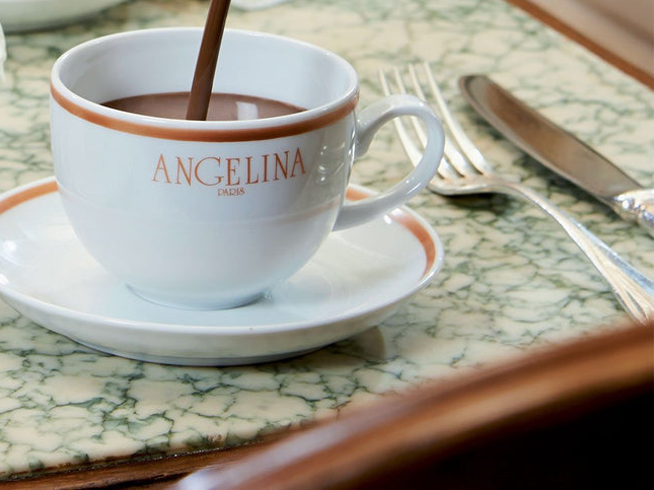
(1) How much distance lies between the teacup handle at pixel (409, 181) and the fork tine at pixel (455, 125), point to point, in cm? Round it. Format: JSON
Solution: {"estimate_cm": 12}
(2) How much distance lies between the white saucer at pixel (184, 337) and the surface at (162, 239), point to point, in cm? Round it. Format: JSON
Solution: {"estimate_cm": 3}
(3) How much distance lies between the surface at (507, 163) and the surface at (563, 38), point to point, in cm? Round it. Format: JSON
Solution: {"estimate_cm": 14}
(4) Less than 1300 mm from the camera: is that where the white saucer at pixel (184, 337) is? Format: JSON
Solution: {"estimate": true}
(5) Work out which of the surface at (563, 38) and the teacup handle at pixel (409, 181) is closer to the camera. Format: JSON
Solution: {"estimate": "teacup handle at pixel (409, 181)"}
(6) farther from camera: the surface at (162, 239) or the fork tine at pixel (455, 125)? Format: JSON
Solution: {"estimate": "fork tine at pixel (455, 125)"}
